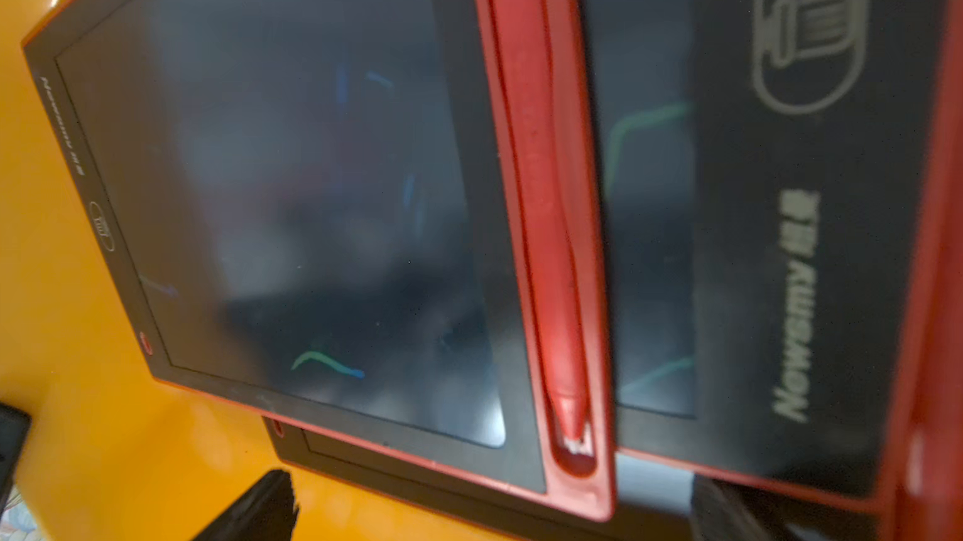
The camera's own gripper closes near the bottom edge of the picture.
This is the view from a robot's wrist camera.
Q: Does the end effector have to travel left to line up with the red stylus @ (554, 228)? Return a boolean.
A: false
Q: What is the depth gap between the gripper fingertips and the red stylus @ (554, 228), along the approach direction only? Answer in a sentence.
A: The axial distance from the jaws to the red stylus @ (554, 228) is 0.3 in.
